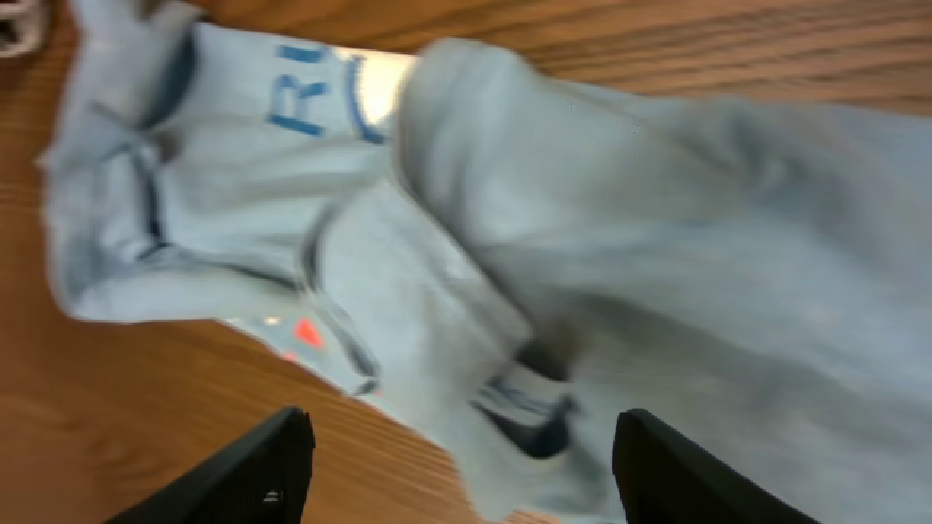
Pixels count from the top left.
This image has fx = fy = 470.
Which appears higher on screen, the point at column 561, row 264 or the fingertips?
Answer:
the point at column 561, row 264
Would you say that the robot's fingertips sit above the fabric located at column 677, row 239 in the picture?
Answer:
no
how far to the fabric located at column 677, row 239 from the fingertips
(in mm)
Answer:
117
